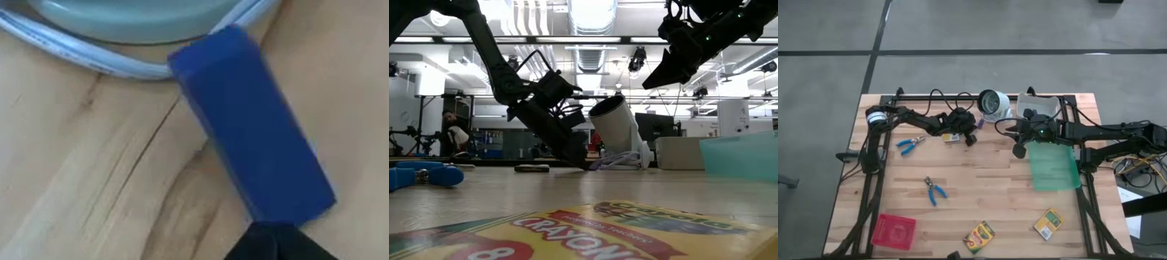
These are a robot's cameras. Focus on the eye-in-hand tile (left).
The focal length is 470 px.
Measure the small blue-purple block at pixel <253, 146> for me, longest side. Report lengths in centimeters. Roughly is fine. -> 5 cm.
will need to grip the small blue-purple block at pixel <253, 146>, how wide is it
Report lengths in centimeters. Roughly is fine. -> 2 cm.
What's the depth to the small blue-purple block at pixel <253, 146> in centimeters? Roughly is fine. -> 11 cm.
